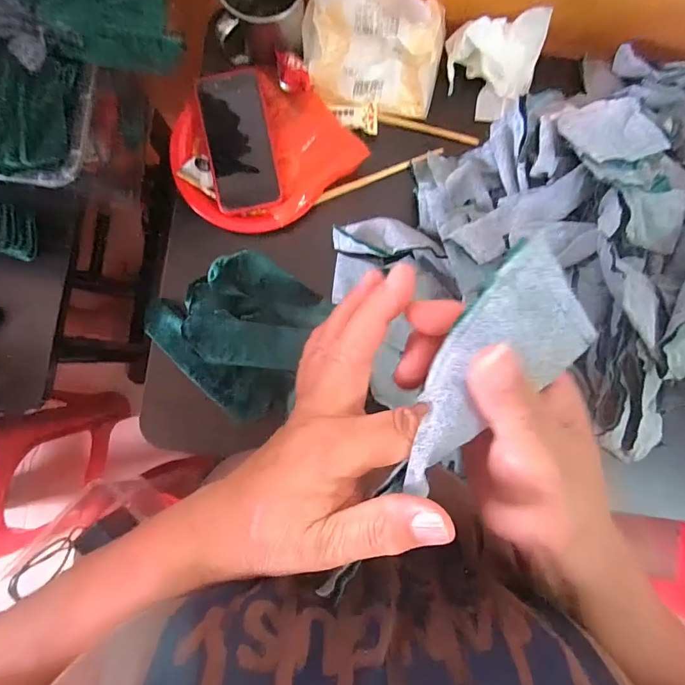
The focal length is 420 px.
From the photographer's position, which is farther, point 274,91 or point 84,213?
point 84,213

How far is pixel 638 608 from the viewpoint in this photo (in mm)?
212

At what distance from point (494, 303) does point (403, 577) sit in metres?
0.148

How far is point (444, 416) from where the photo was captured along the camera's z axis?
173mm

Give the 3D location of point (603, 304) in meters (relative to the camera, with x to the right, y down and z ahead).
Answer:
(0.227, -0.034, 0.363)

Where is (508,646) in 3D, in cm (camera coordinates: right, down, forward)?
(7.1, 12.9, 17.9)

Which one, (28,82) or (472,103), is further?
(472,103)

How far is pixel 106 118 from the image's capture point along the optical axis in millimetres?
561

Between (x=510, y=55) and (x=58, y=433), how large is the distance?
3.394ft

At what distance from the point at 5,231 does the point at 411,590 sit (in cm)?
47.7

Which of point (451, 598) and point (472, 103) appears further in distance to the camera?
point (472, 103)

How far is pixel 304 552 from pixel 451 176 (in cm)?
38.6

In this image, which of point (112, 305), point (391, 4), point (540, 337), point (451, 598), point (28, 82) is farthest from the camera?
point (112, 305)

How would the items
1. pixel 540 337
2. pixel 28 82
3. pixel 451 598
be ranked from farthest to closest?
pixel 28 82
pixel 451 598
pixel 540 337

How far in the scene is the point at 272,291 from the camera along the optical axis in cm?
43.3

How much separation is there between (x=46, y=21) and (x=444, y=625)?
0.423 metres

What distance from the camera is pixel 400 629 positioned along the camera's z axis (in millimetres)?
192

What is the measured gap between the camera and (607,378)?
0.387 meters

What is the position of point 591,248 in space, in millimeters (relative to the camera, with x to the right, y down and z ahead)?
(205, -78, 343)

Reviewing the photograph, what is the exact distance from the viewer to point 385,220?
446 millimetres

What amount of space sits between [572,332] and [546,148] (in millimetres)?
265

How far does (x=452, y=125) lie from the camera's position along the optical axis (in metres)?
0.478

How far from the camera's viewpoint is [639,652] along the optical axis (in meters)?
0.212
